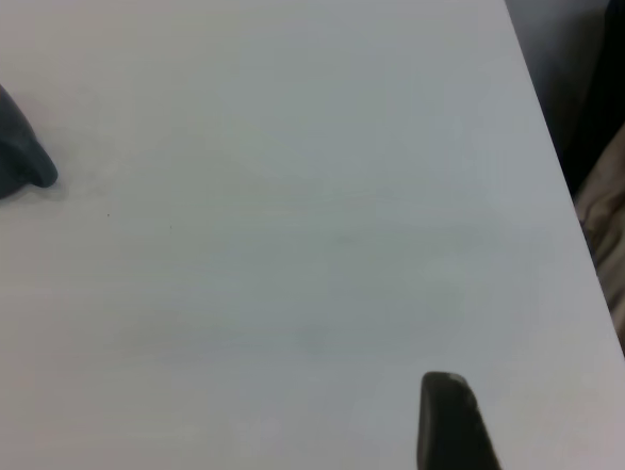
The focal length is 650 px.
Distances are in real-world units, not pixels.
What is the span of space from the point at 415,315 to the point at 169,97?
1.091ft

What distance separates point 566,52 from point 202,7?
63.4cm

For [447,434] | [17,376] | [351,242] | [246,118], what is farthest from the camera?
[246,118]

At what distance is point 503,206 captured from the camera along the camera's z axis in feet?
1.904

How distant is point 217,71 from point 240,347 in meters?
0.310

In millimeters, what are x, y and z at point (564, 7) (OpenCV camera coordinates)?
(380, -342, 995)

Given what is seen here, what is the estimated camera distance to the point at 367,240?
561mm

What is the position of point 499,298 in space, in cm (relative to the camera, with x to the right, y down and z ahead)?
(15.2, 5.2, 53.0)

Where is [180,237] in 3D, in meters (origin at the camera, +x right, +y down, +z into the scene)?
(-0.115, 0.002, 0.564)

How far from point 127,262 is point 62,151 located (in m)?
0.146

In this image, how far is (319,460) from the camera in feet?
1.510

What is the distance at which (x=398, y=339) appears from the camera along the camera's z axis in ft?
1.675

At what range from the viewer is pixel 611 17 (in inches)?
37.99

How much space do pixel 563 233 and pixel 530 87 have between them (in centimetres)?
17.2

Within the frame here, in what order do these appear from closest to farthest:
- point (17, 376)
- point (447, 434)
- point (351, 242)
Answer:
point (447, 434), point (17, 376), point (351, 242)

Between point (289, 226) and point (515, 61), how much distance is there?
12.14 inches

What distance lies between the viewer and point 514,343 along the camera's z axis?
1.669 ft

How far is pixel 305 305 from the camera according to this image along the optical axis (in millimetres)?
527

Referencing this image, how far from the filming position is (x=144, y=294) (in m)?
0.533

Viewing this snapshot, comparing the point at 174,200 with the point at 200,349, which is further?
the point at 174,200

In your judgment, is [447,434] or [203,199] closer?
[447,434]

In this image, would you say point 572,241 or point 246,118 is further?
point 246,118

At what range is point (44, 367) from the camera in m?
0.498
